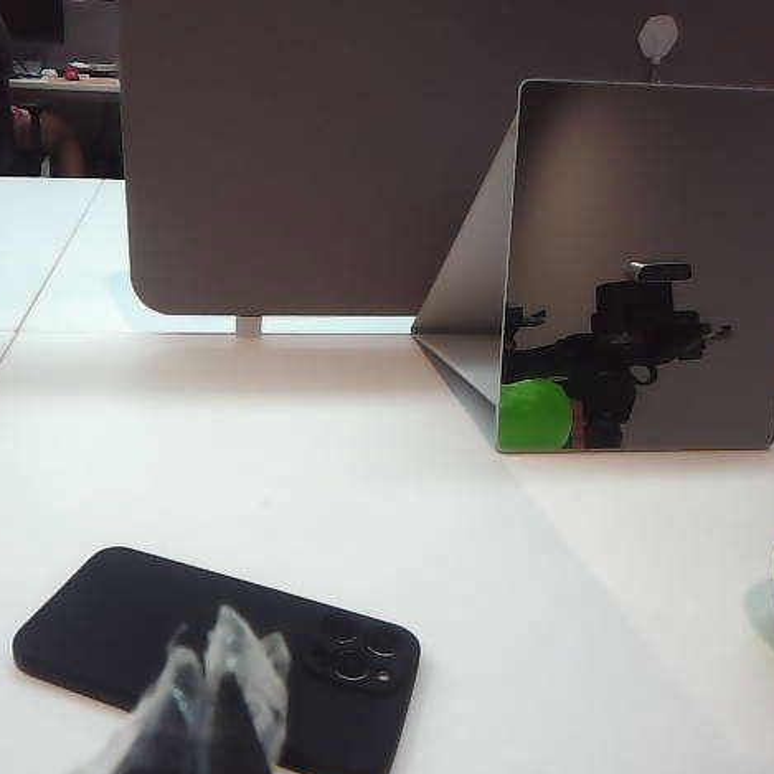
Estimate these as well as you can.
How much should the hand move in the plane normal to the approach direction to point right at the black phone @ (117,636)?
left by 60 mm, then down by 164 mm
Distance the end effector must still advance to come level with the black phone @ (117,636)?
165 mm
